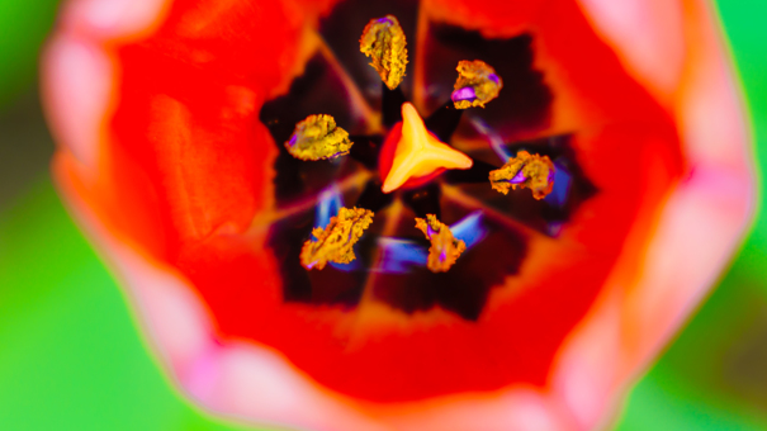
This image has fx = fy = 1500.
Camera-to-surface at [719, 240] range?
About 97 mm.
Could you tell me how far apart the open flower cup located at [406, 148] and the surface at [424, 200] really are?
About 20 mm.
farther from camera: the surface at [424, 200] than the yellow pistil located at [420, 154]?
Yep.
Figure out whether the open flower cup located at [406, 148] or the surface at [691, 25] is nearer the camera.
The surface at [691, 25].
